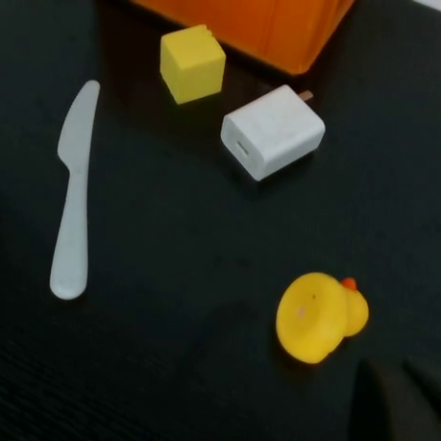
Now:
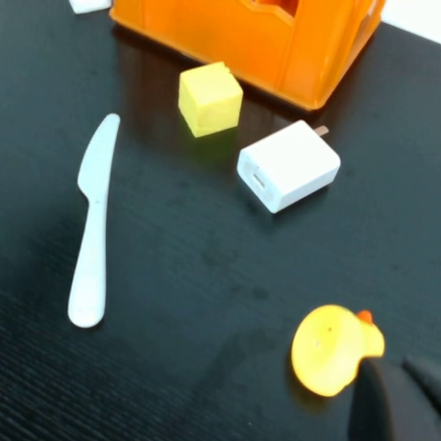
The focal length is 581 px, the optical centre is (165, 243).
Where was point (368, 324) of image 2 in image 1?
[352, 291]
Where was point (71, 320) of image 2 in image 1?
[53, 293]
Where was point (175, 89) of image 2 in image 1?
[156, 54]
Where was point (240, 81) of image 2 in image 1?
[223, 45]
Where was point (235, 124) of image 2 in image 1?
[219, 90]
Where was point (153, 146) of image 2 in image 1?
[134, 114]
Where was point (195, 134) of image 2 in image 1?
[177, 101]
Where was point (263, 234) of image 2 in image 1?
[247, 203]
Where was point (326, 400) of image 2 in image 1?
[310, 368]
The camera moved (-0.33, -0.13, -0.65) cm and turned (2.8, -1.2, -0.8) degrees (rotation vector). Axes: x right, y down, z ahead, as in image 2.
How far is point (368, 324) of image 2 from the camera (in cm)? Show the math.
In image 1: (352, 291)
Lens distortion: small
With the camera's turn undone = (352, 291) rotated by (-2.8, 1.2, 0.8) degrees = (366, 323)
Parallax in x = 366 − 368 = -2 px, too small to triangulate
Depth ≈ 34.8 cm
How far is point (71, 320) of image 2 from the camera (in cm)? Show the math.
In image 1: (53, 293)
Lens distortion: small
With the camera's turn undone = (53, 293) rotated by (-2.8, 1.2, 0.8) degrees = (64, 320)
Parallax in x = 64 − 71 = -7 px, too small to triangulate
Depth ≈ 36.9 cm
